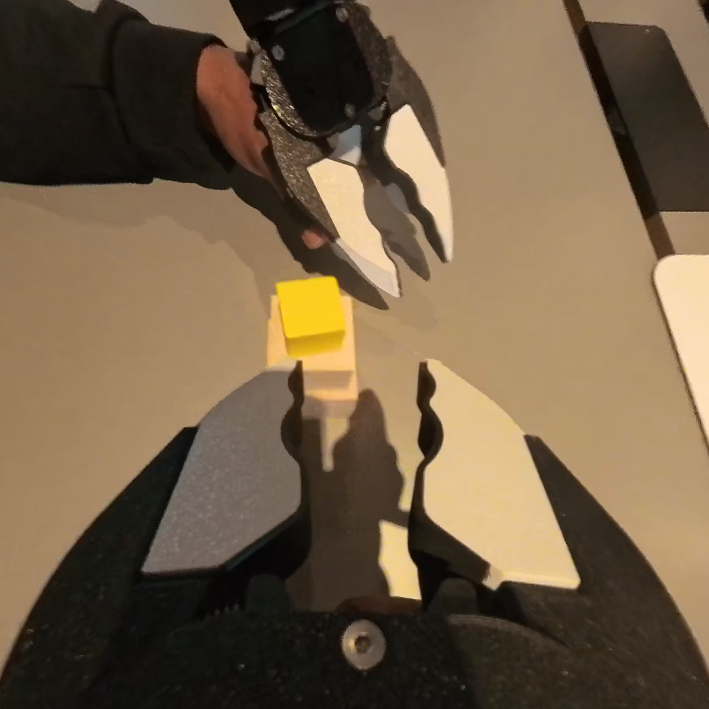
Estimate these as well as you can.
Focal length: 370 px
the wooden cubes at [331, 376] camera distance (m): 0.182
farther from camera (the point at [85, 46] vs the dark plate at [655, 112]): dark plate at [655, 112]
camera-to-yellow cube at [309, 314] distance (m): 0.154
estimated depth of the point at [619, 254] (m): 0.328
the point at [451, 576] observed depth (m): 0.065
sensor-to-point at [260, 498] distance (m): 0.071
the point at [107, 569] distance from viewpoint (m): 0.058
